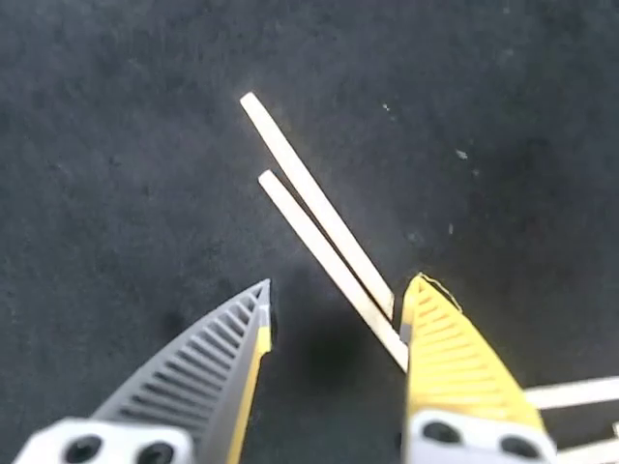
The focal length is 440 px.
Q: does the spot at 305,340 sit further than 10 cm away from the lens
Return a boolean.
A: true
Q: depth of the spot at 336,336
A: 16.3 cm
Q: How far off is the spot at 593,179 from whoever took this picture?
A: 14.9 cm
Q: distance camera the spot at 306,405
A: 17.1 cm
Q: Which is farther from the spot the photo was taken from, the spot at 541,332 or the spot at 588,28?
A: the spot at 541,332
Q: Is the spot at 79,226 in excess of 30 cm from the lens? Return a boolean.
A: false
